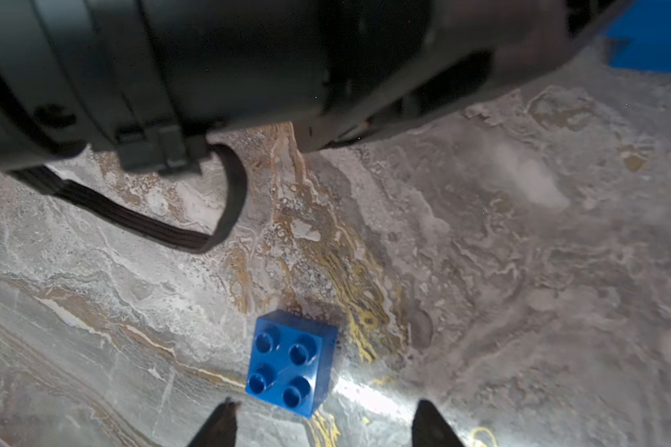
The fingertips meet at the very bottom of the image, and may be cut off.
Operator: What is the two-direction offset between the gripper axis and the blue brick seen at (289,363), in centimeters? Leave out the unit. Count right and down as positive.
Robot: (-1.3, 2.6)
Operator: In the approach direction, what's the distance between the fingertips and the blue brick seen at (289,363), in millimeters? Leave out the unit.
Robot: 43
